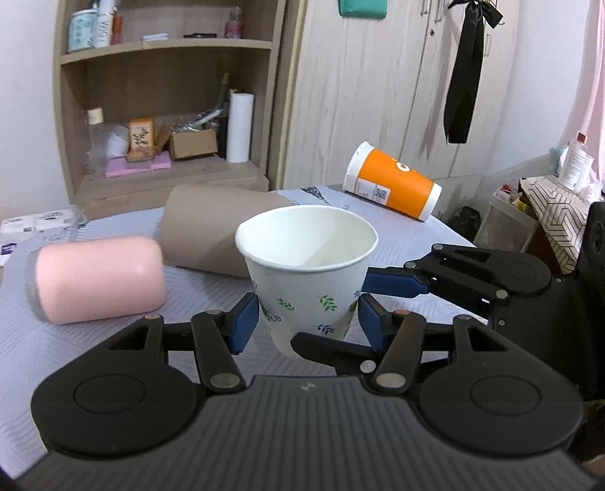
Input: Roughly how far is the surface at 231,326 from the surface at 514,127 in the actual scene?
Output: 149.2 cm
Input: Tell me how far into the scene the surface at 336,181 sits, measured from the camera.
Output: 73.3 cm
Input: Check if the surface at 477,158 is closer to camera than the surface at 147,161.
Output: No
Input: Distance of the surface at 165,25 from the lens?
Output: 55.1 cm
